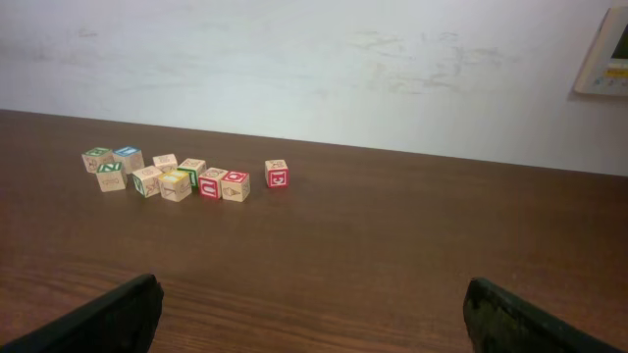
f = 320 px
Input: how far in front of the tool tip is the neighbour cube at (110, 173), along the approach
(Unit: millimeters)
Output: Around 323 mm forward.
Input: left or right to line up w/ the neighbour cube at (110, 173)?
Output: Pretty sure it's left.
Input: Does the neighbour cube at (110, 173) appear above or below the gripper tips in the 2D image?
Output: In the 2D image, the neighbour cube at (110, 173) is above the gripper tips.
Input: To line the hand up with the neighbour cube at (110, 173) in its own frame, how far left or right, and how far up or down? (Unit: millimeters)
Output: It's 278 mm left and 106 mm down.
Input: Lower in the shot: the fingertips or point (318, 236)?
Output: The fingertips are lower in the shot.
